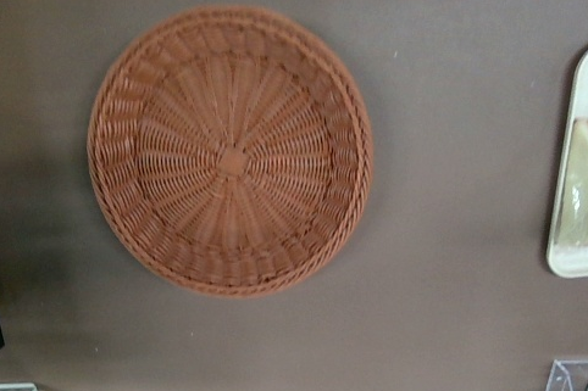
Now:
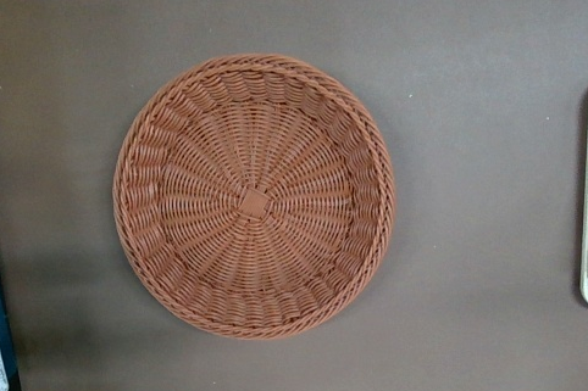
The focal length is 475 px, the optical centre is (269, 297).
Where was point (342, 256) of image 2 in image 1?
[318, 217]
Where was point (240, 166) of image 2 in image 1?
[219, 123]
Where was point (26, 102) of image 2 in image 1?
out of view
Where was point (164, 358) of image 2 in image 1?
[142, 310]
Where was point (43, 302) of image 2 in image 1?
[20, 253]
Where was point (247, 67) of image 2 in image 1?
[226, 20]
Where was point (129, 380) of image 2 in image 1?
[109, 330]
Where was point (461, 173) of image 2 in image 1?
[441, 137]
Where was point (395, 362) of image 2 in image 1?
[366, 319]
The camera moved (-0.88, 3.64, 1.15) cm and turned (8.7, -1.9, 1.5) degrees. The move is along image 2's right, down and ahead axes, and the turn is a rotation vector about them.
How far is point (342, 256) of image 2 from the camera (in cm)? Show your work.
In image 1: (318, 217)
Lens distortion: small
Corrected for the turn = (318, 217) rotated by (-8.7, 1.9, -1.5) degrees = (332, 288)
Disparity in y = 288 - 256 = 32 px
Pixels from centre = 288 - 297 = -9 px
Depth = (focal length * move down - pixels from centre * move ahead) / disparity = (475 * 3.64 - (-9) * 1.15) / 32 = (1729 - (-10.35)) / 32 = 1739.35 / 32 = 54.4 cm
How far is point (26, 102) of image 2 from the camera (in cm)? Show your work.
In image 1: out of view, so can't triangulate
Depth ~ 51.8 cm
